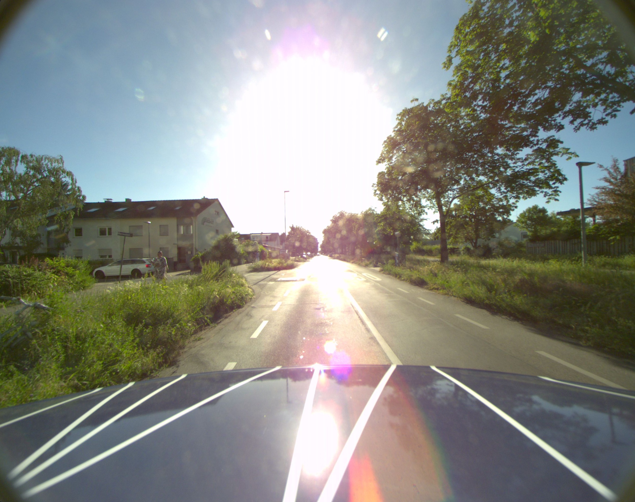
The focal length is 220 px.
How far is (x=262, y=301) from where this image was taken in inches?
308

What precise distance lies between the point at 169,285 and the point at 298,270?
12.3m

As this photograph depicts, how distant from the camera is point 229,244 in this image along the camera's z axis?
2441 centimetres

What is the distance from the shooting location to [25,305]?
6970 mm

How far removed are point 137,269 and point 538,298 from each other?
2200 centimetres

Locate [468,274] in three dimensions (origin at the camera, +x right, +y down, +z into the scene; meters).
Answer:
(6.95, 0.96, 10.38)

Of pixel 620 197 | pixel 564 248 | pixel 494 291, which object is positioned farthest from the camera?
pixel 564 248

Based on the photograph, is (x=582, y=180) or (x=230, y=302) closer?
(x=230, y=302)

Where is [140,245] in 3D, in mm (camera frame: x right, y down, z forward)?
(-21673, -922, 27031)

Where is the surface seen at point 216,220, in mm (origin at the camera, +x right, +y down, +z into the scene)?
(-14376, -4628, 31295)

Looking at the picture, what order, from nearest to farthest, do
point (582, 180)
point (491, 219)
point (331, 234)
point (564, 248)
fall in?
point (582, 180) → point (564, 248) → point (491, 219) → point (331, 234)

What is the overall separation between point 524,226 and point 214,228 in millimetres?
80498

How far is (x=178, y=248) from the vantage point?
2715 cm

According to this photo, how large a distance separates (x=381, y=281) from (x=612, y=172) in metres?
14.9

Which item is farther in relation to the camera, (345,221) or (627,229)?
(345,221)

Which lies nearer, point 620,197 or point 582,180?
point 582,180

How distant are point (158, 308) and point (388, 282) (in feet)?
33.0

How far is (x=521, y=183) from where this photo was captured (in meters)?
10.3

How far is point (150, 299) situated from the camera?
477cm

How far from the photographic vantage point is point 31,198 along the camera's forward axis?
19.0m

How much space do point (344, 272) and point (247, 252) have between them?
1902cm

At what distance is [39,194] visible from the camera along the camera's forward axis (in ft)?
67.4

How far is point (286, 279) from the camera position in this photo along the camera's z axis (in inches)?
533
